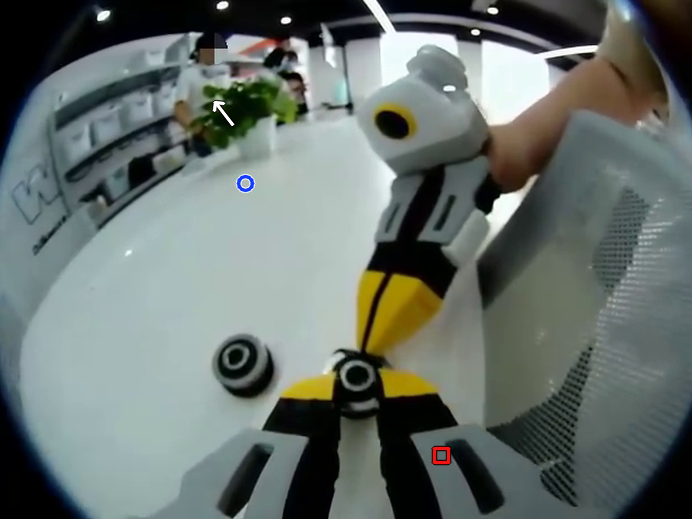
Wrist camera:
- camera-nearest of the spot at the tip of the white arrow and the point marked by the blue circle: The point marked by the blue circle
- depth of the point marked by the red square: 0.044 m
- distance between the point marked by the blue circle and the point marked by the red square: 0.548 m
